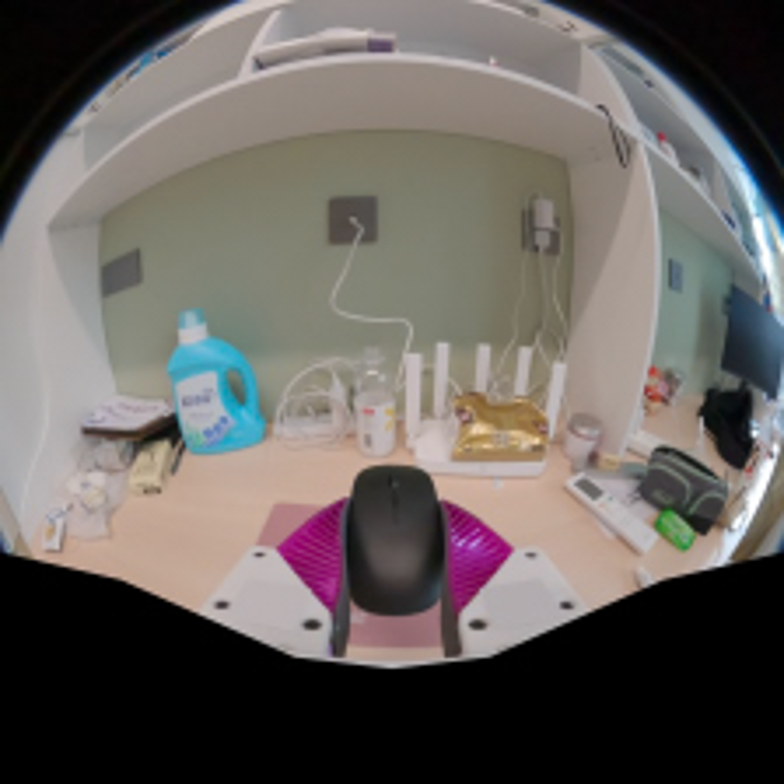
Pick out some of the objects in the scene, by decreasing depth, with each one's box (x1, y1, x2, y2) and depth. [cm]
1. white wifi router: [406, 343, 567, 480]; 51.1 cm
2. blue detergent bottle: [168, 308, 266, 455]; 49.9 cm
3. clear plastic bottle: [354, 346, 396, 458]; 48.2 cm
4. glass jar: [564, 413, 602, 472]; 46.3 cm
5. gold foil package: [452, 392, 550, 462]; 44.3 cm
6. white remote control: [567, 472, 658, 553]; 34.7 cm
7. pink mouse pad: [256, 504, 441, 648]; 24.1 cm

